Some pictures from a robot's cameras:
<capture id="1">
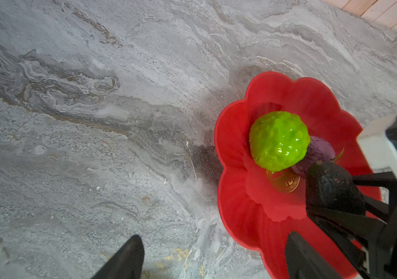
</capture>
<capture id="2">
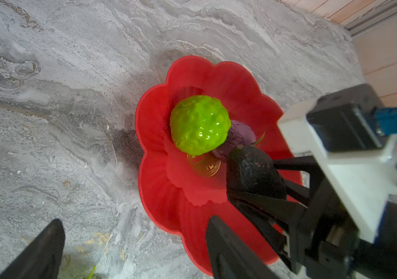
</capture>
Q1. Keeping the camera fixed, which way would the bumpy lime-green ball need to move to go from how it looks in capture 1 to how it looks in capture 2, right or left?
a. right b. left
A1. b. left

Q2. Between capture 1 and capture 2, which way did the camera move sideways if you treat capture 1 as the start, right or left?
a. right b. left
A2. a. right

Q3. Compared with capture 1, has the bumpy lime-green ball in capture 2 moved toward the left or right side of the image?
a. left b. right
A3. a. left

